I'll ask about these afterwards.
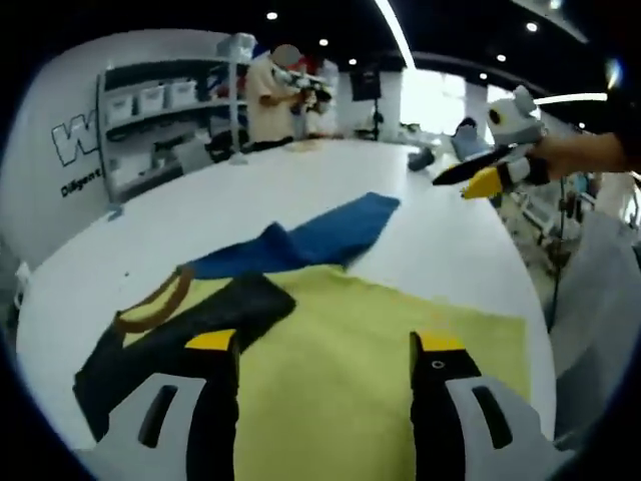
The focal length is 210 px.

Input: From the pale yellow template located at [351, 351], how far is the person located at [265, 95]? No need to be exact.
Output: About 1.63 metres.
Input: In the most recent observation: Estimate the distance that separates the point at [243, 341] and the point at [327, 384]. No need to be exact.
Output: About 0.08 metres.
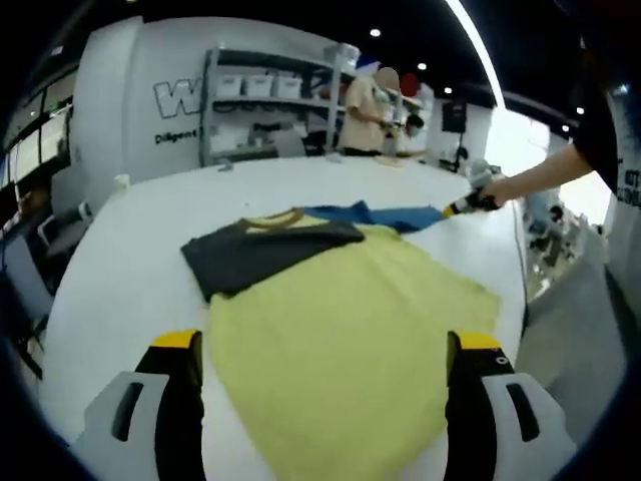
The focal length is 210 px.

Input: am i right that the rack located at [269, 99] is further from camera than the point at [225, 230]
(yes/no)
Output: Yes.
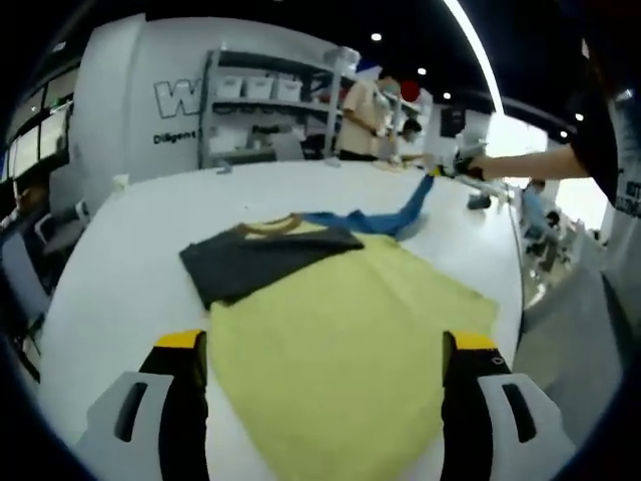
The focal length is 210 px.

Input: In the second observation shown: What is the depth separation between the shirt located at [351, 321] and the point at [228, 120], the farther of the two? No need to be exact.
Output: About 1.95 metres.
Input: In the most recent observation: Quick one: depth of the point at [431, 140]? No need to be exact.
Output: About 4.42 metres.
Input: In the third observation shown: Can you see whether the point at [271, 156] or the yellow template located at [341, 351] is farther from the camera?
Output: The point at [271, 156].
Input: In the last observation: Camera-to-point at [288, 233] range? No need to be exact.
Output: About 0.39 metres.
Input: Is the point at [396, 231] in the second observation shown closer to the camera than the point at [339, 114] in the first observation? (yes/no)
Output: Yes.
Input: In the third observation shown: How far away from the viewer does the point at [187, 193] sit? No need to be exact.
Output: About 0.56 metres.
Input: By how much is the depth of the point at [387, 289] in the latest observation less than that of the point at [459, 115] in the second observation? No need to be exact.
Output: 1.28 metres.
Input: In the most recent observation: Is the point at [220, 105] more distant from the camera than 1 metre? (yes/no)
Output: Yes.
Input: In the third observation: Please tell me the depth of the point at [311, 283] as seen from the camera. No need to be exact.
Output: About 0.28 metres.
